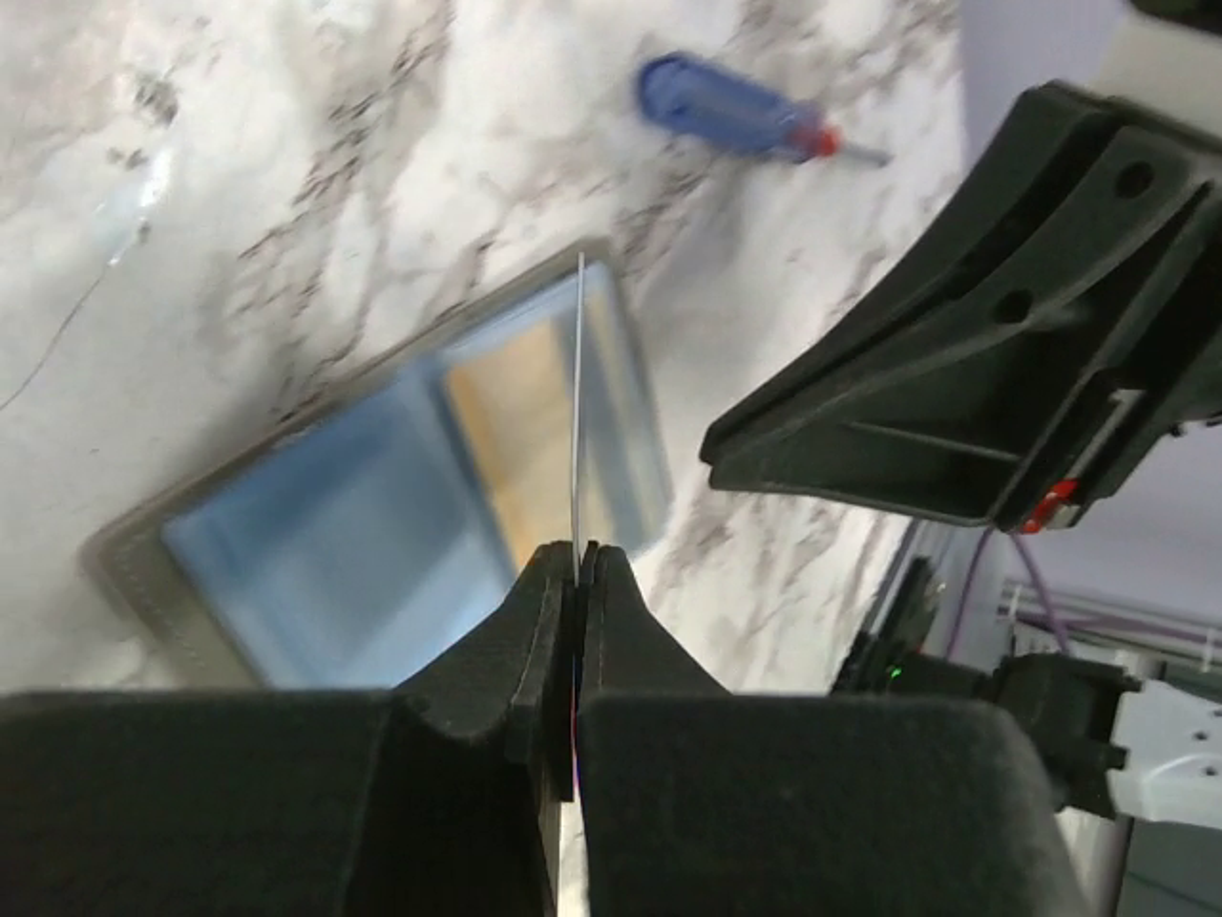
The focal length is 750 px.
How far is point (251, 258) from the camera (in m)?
0.155
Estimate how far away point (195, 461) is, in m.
0.153
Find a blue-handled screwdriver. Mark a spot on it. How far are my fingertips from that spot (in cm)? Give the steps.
Where the fingertips would meet: at (583, 562), depth ≈ 14.9 cm
Blue-handled screwdriver: at (690, 94), depth ≈ 23.6 cm
Ahead = object depth − fingertip depth = 23.6 − 14.9 = 8.7 cm
Right of the fingertips ≈ 3.0 cm
Down from the fingertips ≈ -13.7 cm
Total distance = √(ahead² + right² + down²) = √(8.7² + 3.0² + (-13.7)²) = 16.5 cm
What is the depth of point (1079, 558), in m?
0.753
